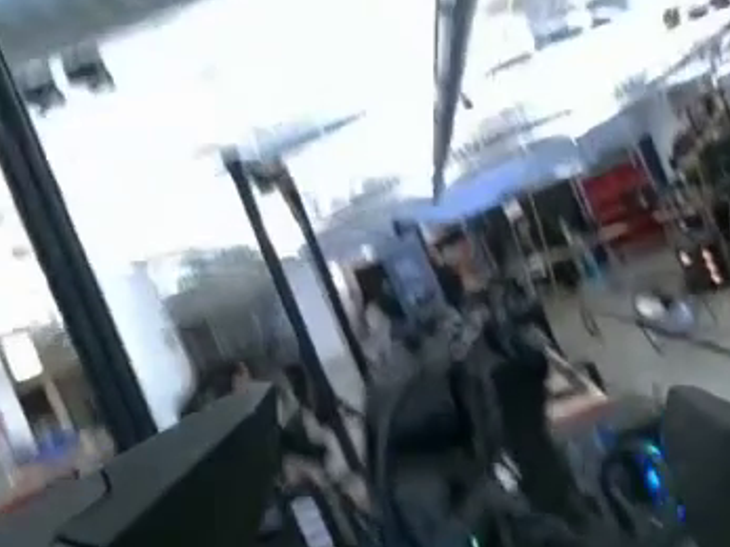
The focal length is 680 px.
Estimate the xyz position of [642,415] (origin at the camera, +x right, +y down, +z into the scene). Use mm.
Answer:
(1125, 574, 2663)

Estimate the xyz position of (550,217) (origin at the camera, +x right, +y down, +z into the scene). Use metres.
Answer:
(1.371, -0.409, 4.965)

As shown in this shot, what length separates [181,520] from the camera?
2.89 inches

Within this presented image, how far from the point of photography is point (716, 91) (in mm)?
4935

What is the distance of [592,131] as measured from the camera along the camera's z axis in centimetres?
502.5

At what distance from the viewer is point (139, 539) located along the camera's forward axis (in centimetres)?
6.5

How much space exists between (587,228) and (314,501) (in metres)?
3.606

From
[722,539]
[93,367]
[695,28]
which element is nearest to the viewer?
[722,539]

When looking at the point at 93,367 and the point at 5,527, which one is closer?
the point at 5,527

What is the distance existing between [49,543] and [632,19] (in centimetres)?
557.0

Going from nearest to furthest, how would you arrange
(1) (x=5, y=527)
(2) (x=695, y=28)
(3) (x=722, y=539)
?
(1) (x=5, y=527) → (3) (x=722, y=539) → (2) (x=695, y=28)

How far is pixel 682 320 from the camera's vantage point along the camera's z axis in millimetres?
5012

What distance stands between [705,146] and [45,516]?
5695mm

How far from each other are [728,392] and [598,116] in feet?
7.458

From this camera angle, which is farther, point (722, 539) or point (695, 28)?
point (695, 28)

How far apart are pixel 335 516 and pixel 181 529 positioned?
2146 mm

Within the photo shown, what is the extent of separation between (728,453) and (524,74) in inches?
201.11

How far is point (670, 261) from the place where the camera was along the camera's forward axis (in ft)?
16.617

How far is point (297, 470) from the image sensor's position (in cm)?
215.0

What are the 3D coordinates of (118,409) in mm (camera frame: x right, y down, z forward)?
(-239, 133, 682)

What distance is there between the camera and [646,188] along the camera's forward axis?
200.52 inches

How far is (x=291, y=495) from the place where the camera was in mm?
2090
